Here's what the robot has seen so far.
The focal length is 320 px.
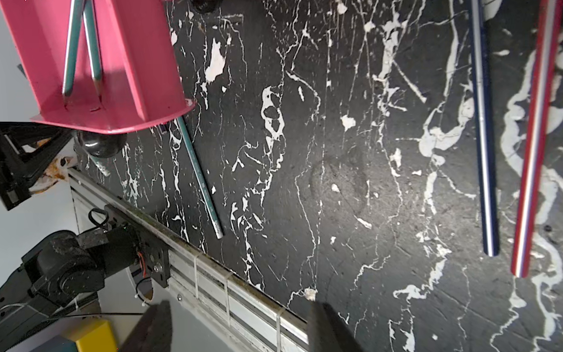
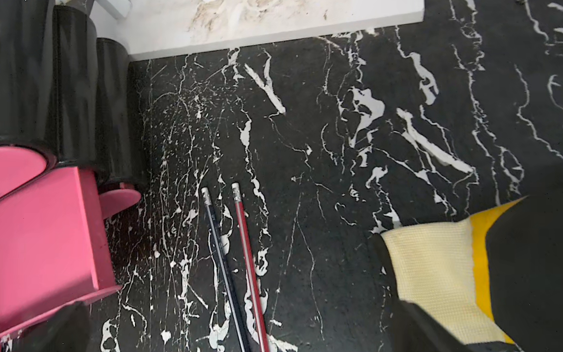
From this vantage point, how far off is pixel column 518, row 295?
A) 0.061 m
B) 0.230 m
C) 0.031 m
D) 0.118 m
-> B) 0.230 m
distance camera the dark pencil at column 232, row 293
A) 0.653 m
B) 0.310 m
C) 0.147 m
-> B) 0.310 m
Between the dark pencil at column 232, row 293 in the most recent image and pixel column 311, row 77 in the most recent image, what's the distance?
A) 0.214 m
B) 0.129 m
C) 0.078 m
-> A) 0.214 m
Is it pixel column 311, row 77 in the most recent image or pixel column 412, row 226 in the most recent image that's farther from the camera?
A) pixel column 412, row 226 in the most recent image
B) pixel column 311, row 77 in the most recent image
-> B) pixel column 311, row 77 in the most recent image
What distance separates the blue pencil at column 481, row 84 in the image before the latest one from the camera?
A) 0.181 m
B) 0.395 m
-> A) 0.181 m
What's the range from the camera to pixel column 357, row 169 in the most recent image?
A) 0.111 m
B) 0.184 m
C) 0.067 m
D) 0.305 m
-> D) 0.305 m
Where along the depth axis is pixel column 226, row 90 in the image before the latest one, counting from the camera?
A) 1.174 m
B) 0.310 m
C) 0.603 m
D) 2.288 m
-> B) 0.310 m
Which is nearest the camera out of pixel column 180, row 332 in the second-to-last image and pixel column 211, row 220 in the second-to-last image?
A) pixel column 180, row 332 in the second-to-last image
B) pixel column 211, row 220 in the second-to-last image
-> B) pixel column 211, row 220 in the second-to-last image
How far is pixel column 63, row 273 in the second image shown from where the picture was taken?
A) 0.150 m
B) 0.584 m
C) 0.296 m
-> C) 0.296 m
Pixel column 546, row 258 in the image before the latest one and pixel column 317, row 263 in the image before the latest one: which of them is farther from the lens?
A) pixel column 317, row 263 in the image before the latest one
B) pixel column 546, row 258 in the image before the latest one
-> A) pixel column 317, row 263 in the image before the latest one
